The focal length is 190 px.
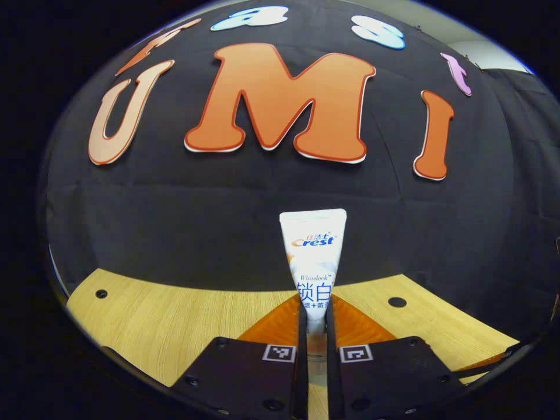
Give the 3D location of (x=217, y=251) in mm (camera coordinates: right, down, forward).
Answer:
(-146, 105, 405)

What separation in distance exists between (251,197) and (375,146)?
31.1cm

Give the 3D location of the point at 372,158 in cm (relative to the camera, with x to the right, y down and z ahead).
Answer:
(21.0, -13.9, 38.0)

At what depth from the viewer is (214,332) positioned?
0.310 m

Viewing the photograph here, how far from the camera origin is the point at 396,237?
45.6 centimetres

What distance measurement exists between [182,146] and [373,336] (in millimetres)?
422

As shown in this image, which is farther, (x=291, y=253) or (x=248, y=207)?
(x=248, y=207)

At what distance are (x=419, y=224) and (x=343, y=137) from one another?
38.7 cm

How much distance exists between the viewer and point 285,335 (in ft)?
0.254

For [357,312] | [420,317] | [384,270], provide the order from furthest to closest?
[384,270] → [420,317] → [357,312]

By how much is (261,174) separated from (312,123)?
0.505 ft

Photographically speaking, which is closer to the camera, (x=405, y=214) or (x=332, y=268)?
(x=332, y=268)

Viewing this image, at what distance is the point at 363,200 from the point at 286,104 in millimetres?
300

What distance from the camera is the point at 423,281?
550mm

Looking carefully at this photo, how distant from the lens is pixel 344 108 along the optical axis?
0.327 meters

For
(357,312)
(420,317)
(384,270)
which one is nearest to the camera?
(357,312)

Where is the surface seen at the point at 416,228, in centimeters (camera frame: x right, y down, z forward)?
(41.3, 6.4, 45.8)

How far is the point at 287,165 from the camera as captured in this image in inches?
14.46

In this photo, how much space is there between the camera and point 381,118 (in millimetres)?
348

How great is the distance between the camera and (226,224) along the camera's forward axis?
388 mm

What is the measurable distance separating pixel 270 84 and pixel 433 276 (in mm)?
962

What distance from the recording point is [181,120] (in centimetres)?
30.8

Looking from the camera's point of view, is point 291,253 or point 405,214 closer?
point 291,253
